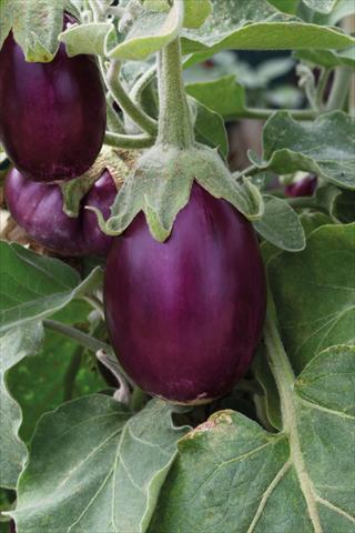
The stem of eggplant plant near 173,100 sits seventy-four centimetres from the camera.
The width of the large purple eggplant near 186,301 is eight centimetres.
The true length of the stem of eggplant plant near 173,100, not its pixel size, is eight centimetres.
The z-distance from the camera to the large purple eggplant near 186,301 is seventy-two centimetres.
